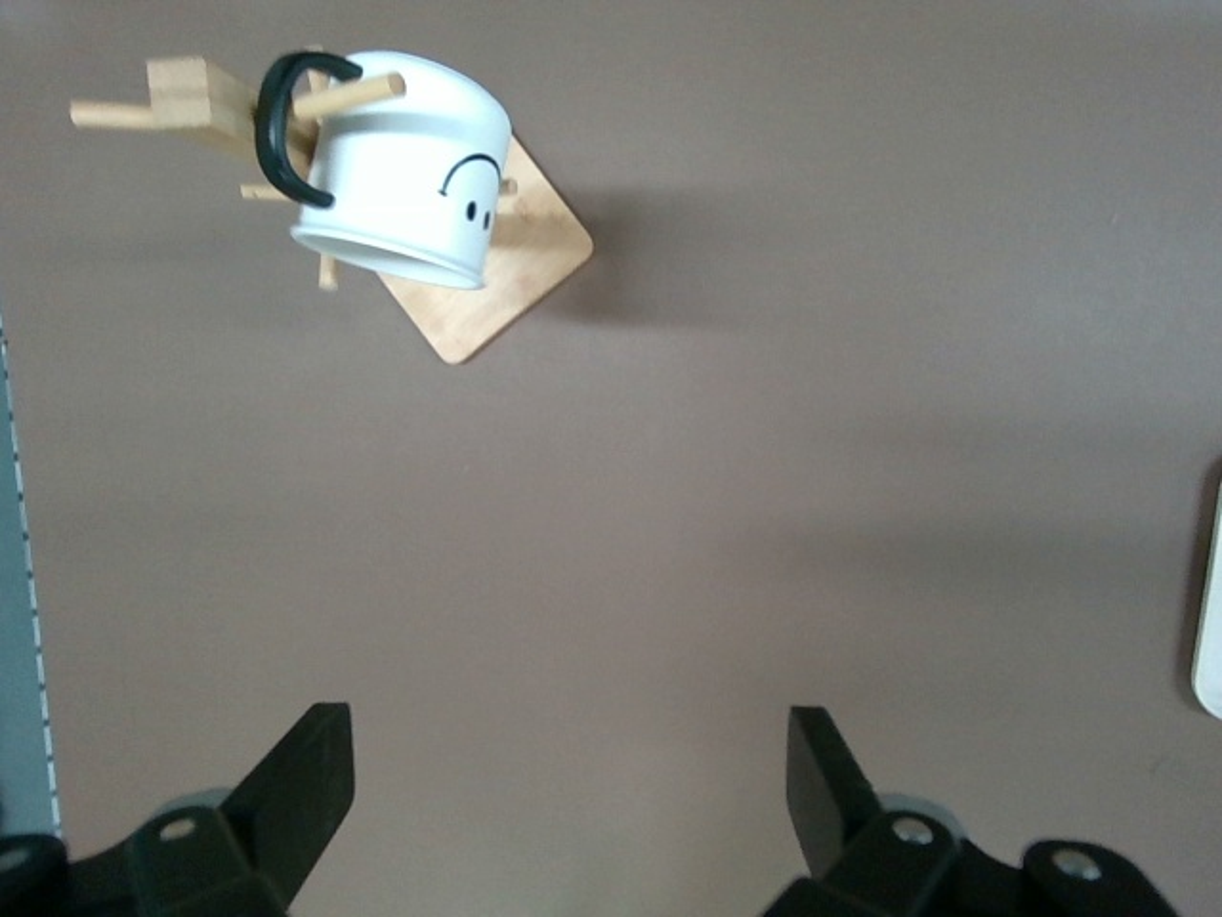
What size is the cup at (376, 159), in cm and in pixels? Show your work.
Real span ≈ 10.7 cm
Edges: (256, 137), (498, 183)
Span in pixels = √((498 - 256)² + (183 - 137)²) = 246 px
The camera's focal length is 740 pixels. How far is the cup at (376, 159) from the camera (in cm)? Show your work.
Depth = focal length × real span / span in pixels = 740 × 10.7 / 246 = 32.2 cm
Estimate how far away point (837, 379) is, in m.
0.59
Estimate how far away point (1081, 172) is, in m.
0.55
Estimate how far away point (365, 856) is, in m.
0.72
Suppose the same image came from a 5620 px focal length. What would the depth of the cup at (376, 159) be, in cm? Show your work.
Depth = focal length × real span / span in pixels = 5620 × 10.7 / 246 = 244.4 cm
